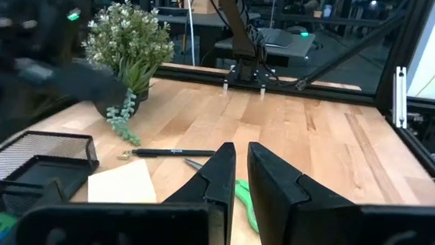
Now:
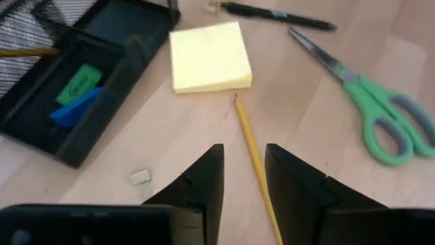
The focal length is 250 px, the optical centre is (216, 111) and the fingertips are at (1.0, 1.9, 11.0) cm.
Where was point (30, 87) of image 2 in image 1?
out of view
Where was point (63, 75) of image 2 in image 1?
out of view
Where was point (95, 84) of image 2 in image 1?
[10, 227]
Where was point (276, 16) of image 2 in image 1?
[174, 152]
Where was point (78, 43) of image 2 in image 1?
[0, 194]
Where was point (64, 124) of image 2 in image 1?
out of view
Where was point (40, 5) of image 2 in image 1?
out of view
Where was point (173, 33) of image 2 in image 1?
[91, 176]
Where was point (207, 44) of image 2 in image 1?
[119, 177]
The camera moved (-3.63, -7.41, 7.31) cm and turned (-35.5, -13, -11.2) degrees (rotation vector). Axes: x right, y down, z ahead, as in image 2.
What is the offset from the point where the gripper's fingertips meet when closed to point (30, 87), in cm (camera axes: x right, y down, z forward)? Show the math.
Same point in image 1: out of view, so can't triangulate
Depth by eye ~ 23.4 cm
Right of the camera ~ -17.6 cm
Down from the camera ~ -2.3 cm
From the fingertips = (right, down, depth) - fingertips = (-17.6, -2.3, 23.4) - (1.0, 1.9, 11.0) = (-18.6, -4.2, 12.4) cm
Between the fingers? no
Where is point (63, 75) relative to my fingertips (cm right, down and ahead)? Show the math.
Same point in image 1: out of view, so can't triangulate
Depth by eye ~ 24.5 cm
Right of the camera = (x - centre x) * depth / focal length = (63 - 216) * 24.5 / 250 = -15.0 cm
Down from the camera = (y - centre y) * depth / focal length = (75 - 111) * 24.5 / 250 = -3.5 cm
From the fingertips = (right, down, depth) - fingertips = (-15.0, -3.5, 24.5) - (1.0, 1.9, 11.0) = (-16.0, -5.4, 13.5) cm
Between the fingers? no
